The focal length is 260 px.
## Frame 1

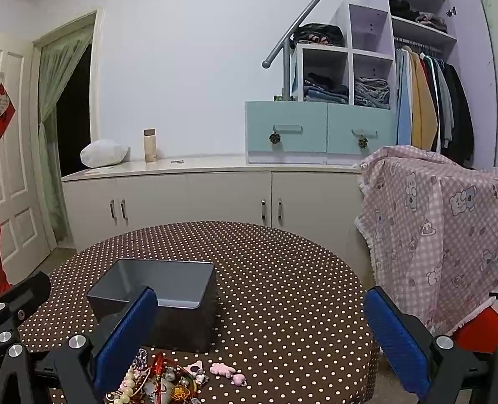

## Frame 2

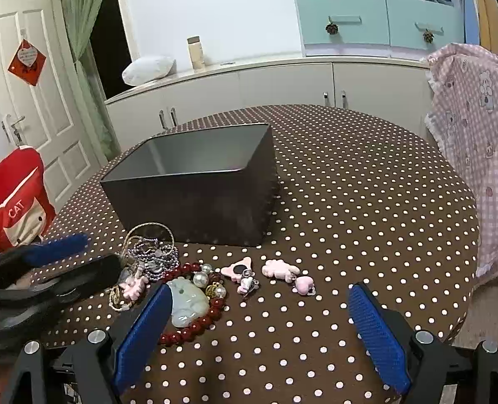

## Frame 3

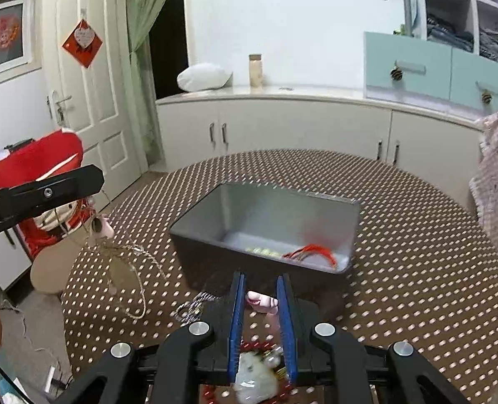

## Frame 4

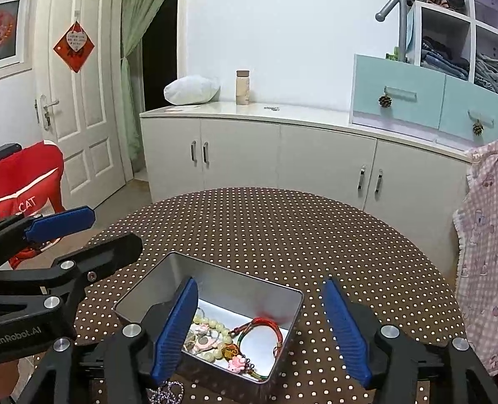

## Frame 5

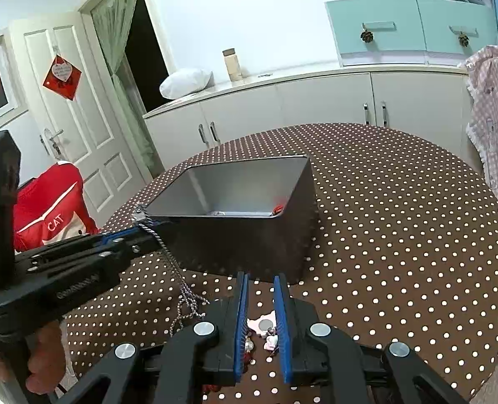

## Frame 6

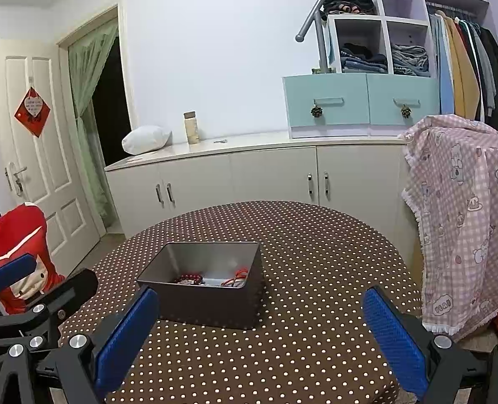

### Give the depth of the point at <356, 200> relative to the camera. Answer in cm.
106.0 centimeters

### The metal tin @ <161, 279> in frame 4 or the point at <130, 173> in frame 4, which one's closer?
the metal tin @ <161, 279> in frame 4

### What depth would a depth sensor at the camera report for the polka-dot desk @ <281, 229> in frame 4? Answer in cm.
40.3 centimeters

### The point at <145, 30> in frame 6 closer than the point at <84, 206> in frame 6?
yes

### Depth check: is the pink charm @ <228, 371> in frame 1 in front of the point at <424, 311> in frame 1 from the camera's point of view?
yes

